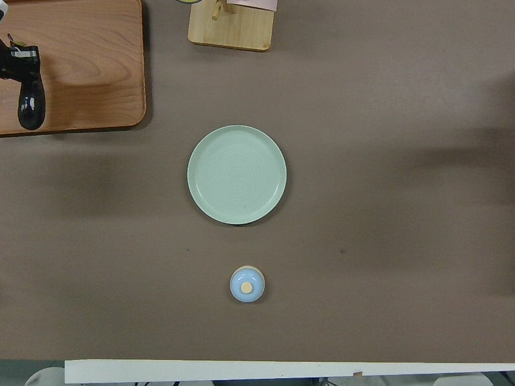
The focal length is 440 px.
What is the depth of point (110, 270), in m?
0.84
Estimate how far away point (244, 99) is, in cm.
86.3
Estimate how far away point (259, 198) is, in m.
0.84
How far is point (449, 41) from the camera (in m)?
0.88
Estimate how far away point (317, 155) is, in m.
0.85
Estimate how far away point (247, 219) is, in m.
0.84
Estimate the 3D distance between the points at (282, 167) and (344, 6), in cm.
34.5
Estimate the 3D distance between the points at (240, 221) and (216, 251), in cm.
7.2
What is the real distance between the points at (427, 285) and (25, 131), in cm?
81.4
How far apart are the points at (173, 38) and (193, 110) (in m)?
0.15
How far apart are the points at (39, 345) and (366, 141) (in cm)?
71.4
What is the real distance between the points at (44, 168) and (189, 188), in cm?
27.8
